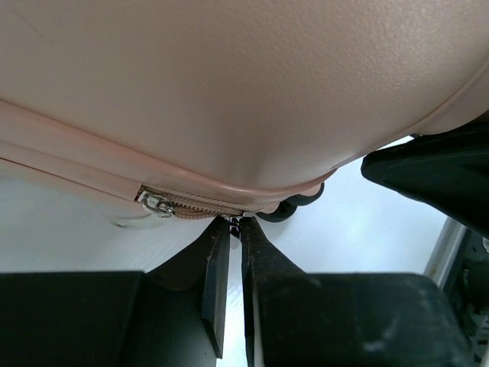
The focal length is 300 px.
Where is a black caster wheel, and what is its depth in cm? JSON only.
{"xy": [286, 209], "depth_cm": 27.6}
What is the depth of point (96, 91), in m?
0.08
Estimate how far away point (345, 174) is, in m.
0.35
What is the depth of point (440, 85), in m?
0.08
